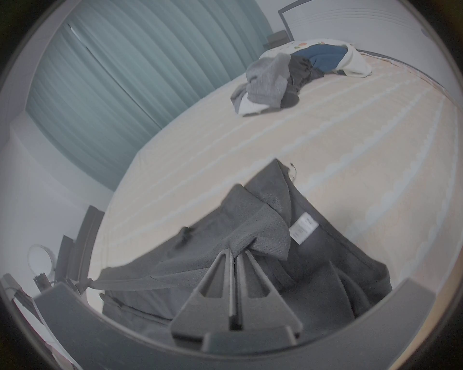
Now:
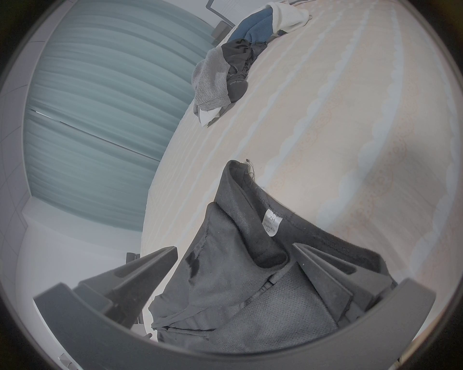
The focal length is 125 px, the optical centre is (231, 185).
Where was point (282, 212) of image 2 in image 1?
[320, 219]
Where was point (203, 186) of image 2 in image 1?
[226, 169]
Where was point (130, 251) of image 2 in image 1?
[94, 205]
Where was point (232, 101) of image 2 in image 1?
[281, 107]
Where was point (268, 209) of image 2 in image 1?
[305, 213]
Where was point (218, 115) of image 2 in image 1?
[259, 112]
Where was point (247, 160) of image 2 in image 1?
[291, 164]
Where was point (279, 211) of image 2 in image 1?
[317, 218]
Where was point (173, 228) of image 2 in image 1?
[166, 199]
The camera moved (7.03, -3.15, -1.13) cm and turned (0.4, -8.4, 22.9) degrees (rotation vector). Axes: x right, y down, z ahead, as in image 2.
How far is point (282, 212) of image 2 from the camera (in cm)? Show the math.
Same point in image 1: (320, 219)
Lens distortion: too large to triangulate
Estimated depth: about 11.2 cm
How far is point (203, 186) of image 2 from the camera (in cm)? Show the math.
Same point in image 1: (226, 169)
Lens distortion: small
Without the rotation = (226, 169) rotated by (-0.4, 8.4, -22.9) degrees = (238, 169)
Parallax in x = 238 - 203 = 35 px
Pixels from centre = 238 - 231 = 7 px
Depth = (focal length * move right - pixels from centre * move ahead) / parallax = (125 * 7.03 - 7 * (-1.13)) / 35 = (878.75 - (-7.91)) / 35 = 886.66 / 35 = 25.3 cm
